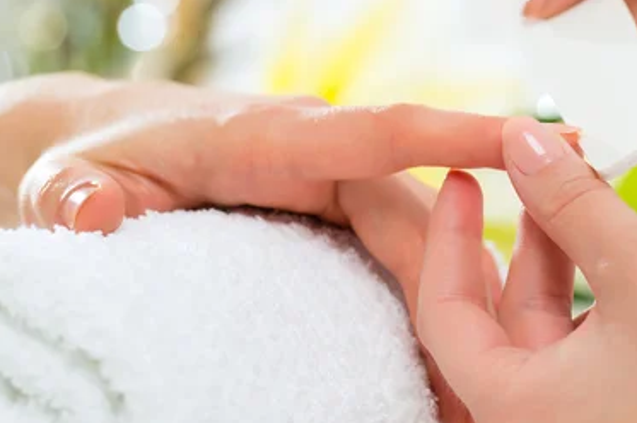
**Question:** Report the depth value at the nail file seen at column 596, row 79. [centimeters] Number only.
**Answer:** 58.8

